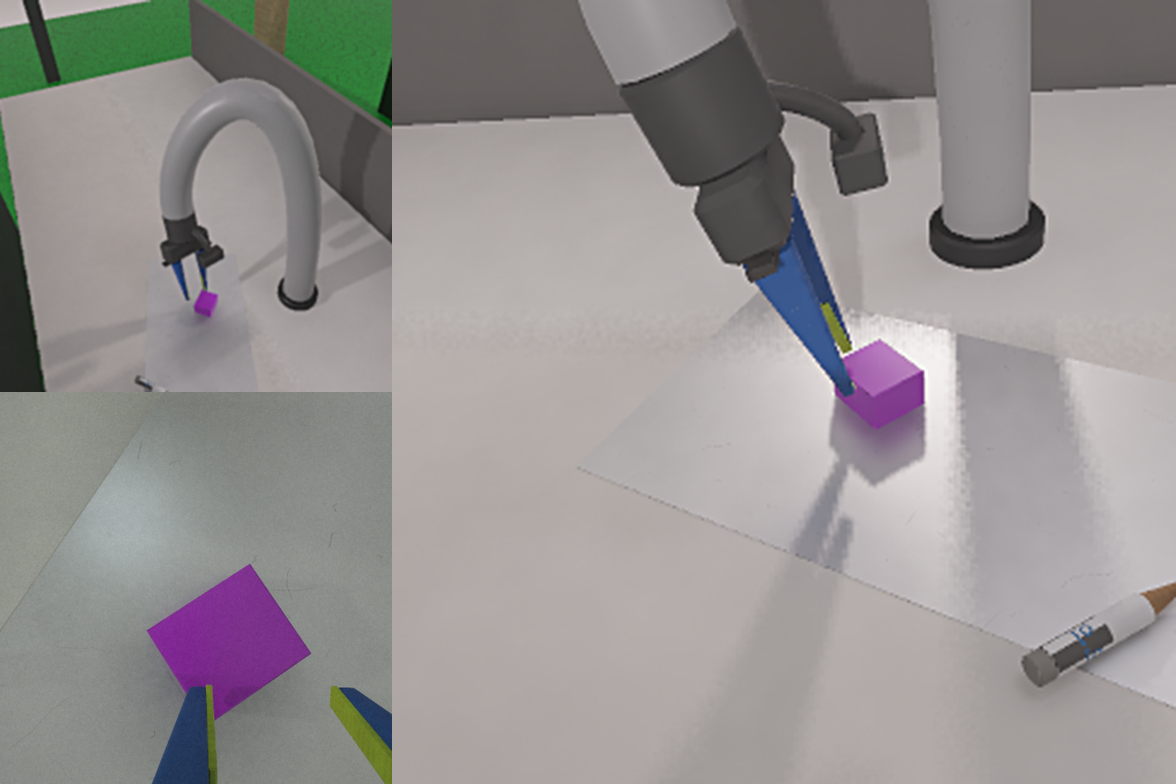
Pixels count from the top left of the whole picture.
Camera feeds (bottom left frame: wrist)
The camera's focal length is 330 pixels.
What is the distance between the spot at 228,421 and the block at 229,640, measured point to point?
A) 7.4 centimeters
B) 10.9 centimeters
B
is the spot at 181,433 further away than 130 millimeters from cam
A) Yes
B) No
A
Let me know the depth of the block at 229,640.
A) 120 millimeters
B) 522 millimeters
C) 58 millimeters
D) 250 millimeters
A
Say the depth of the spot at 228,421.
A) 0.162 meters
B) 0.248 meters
A
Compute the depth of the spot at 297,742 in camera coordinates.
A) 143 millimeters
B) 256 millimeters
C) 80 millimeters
A
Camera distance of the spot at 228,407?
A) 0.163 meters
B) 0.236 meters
A
